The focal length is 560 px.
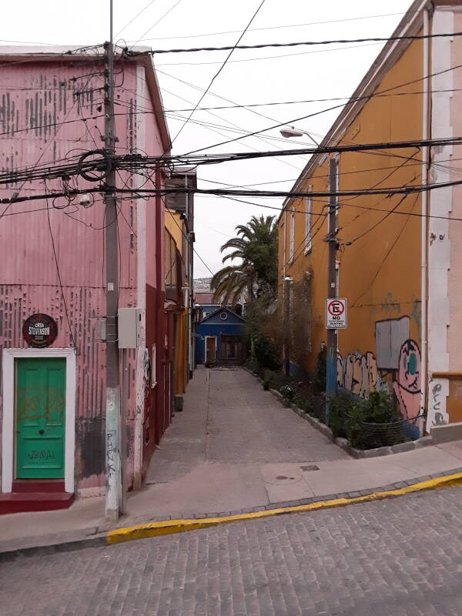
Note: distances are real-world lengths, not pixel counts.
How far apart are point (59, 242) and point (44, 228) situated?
1.09 ft

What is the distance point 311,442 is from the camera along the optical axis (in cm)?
1146

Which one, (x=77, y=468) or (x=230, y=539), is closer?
(x=230, y=539)

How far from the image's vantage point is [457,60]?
31.2 feet

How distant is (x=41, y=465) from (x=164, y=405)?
4.55m

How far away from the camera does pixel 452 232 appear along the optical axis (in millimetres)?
9445

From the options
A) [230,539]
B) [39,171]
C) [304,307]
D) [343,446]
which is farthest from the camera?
[304,307]

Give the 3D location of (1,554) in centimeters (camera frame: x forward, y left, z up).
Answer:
(671, 276, -295)

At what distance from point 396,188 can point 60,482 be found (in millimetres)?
7860

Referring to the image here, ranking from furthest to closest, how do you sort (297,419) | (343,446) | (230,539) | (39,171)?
(297,419), (343,446), (39,171), (230,539)

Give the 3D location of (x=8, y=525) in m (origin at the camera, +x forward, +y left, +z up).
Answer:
(7.61, 3.02, -2.96)

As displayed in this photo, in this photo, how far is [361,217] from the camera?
46.2 ft

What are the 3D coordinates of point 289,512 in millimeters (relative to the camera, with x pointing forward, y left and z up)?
(7223, -751, -2641)

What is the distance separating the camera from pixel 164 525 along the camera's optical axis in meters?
6.96

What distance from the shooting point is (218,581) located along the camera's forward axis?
215 inches

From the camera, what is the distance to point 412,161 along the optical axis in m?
10.5

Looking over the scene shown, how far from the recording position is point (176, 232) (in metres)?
16.7

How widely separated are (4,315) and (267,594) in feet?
18.9

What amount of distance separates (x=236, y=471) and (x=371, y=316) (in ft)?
18.3

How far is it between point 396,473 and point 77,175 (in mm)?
6569

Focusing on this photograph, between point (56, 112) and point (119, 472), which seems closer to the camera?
point (119, 472)

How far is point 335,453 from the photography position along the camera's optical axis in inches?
404

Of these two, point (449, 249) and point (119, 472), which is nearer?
point (119, 472)
